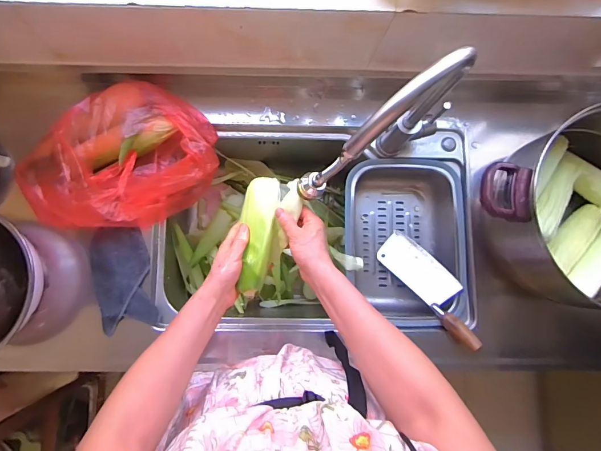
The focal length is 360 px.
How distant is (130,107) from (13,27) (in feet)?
0.765

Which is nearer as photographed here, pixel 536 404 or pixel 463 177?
pixel 463 177

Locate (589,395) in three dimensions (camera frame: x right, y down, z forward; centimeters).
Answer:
(89.3, 52.8, 122.0)

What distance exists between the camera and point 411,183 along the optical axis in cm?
86.6

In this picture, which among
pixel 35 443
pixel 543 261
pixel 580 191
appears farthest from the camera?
pixel 35 443

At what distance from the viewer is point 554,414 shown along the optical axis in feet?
4.378

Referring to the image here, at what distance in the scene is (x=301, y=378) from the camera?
0.477m

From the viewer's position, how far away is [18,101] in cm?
80.4

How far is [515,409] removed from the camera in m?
1.433

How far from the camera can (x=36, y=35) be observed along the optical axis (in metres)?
0.633

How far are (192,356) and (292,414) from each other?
165 mm

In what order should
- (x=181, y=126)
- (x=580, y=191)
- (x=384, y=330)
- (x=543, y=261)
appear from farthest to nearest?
(x=580, y=191)
(x=181, y=126)
(x=543, y=261)
(x=384, y=330)

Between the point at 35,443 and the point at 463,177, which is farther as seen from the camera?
the point at 35,443

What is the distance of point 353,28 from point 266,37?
0.561 ft

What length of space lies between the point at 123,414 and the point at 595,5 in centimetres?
94.4

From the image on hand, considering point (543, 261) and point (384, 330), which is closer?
point (384, 330)

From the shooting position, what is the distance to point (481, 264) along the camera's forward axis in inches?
30.75

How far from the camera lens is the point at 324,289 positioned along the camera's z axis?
530mm

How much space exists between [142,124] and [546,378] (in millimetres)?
1532

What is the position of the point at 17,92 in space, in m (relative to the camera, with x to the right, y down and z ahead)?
(-0.670, -0.314, 0.804)

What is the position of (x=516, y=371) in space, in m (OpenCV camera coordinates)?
(0.791, 0.540, 1.428)

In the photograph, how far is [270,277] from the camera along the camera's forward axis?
805 millimetres

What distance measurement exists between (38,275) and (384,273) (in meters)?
0.703
